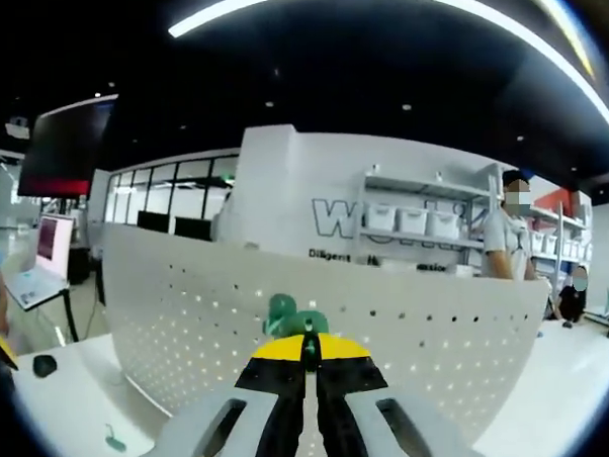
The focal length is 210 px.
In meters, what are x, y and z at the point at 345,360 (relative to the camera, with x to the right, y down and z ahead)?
(0.017, 0.056, 0.077)

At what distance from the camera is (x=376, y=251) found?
96.97 inches

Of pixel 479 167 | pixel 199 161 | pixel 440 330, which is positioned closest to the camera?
pixel 440 330

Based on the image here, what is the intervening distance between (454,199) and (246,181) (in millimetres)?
2716

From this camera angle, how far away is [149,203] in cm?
420.1

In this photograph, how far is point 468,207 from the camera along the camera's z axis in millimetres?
2162

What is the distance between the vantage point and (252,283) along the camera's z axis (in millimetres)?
193

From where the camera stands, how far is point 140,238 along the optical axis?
24.8 centimetres

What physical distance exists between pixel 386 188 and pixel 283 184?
4.075 feet

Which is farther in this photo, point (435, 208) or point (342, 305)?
point (435, 208)

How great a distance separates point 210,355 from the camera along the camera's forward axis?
20.4cm

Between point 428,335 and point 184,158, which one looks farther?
point 184,158

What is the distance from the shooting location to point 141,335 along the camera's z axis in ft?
0.813

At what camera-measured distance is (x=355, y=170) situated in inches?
103.74

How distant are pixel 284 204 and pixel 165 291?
8.162 feet

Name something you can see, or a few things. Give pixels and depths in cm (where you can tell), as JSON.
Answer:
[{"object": "black mouse", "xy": [44, 365]}, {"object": "mounted green hook", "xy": [279, 310], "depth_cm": 18.3}, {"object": "pegboard", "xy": [175, 309], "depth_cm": 22.1}, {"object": "loose green hook", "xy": [114, 440]}, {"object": "person", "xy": [508, 243]}, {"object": "green hook assembly", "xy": [312, 323], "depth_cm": 12.2}]

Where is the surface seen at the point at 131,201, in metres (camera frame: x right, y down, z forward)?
(-4.587, -0.750, 4.263)

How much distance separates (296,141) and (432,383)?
302.9 cm
